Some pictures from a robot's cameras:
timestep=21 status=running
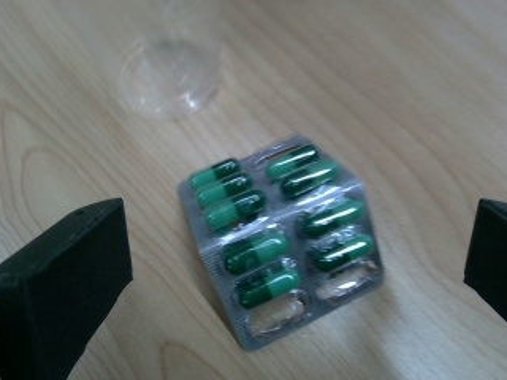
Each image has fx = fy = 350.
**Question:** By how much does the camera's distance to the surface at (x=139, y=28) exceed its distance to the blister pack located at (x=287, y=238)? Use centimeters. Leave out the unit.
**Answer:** 6.3

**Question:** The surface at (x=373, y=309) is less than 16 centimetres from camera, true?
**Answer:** Yes.

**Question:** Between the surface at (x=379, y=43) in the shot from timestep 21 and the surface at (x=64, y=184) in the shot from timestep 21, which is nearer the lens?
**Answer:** surface at (x=64, y=184) in the shot from timestep 21

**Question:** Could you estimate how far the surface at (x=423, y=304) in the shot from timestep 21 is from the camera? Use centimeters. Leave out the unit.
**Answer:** 12.3

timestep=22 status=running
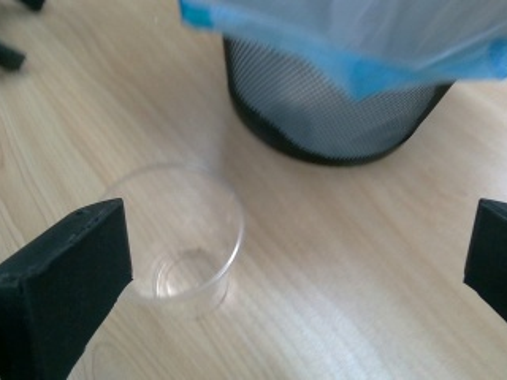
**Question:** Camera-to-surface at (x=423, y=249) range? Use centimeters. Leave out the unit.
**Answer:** 25.3

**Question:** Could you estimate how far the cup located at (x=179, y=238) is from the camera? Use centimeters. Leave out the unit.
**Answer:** 25.5

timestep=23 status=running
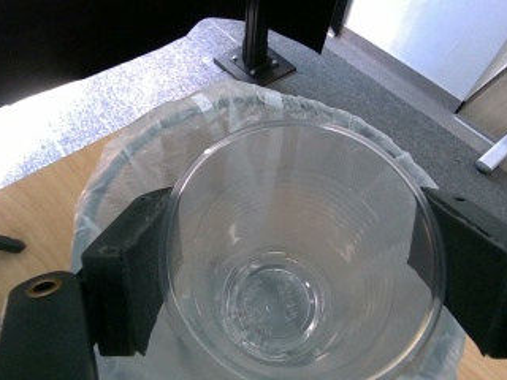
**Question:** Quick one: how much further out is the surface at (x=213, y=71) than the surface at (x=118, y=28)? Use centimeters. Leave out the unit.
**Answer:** 40.5

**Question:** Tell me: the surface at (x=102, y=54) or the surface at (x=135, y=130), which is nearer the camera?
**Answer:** surface at (x=135, y=130)

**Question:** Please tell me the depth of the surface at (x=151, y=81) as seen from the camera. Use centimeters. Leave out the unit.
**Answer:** 158.1

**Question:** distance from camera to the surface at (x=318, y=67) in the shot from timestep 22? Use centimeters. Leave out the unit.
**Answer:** 16.3

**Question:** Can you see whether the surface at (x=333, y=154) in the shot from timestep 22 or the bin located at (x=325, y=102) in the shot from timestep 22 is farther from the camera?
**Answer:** surface at (x=333, y=154) in the shot from timestep 22

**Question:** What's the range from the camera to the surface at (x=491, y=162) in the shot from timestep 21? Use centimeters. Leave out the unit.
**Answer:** 14.5

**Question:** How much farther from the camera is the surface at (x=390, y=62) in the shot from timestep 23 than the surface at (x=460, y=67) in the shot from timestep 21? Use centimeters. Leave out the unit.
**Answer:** 143.3

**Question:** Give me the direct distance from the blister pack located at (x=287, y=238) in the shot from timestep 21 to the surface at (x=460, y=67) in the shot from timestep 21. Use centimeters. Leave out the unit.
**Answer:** 13.0

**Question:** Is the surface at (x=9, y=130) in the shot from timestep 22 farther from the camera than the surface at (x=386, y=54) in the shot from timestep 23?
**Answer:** No.

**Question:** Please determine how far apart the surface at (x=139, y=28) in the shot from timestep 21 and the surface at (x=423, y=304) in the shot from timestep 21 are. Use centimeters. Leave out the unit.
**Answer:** 18.2

